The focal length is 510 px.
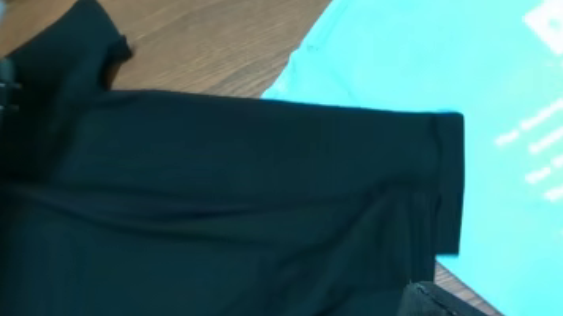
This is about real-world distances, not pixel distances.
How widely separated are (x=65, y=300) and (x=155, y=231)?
119 millimetres

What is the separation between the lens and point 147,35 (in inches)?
23.43

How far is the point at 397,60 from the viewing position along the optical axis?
0.53m

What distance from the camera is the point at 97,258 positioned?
20.37 inches

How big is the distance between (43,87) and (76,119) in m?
0.07

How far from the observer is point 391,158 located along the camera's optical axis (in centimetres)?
49.9

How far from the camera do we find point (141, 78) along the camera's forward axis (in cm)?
57.9

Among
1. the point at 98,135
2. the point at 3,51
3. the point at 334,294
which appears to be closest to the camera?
the point at 334,294

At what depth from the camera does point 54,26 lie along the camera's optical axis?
2.028ft

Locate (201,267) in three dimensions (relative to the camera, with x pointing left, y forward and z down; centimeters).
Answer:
(7.8, 49.7, 10.6)

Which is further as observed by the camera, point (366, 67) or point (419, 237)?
point (366, 67)

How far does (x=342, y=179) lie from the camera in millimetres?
503

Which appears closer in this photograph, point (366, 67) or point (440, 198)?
point (440, 198)

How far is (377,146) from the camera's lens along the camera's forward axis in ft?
1.66

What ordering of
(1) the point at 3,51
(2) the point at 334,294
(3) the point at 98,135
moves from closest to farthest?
(2) the point at 334,294
(3) the point at 98,135
(1) the point at 3,51

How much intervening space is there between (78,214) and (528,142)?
0.44 meters

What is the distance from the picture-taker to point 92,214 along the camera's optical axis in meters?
0.53

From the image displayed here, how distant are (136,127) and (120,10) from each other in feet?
0.56

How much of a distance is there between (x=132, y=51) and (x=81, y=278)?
268 mm

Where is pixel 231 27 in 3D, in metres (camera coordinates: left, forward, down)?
(0.057, 0.579, -0.149)

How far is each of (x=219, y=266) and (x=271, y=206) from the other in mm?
76

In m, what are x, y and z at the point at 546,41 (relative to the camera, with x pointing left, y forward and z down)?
(-0.240, 0.513, -0.108)
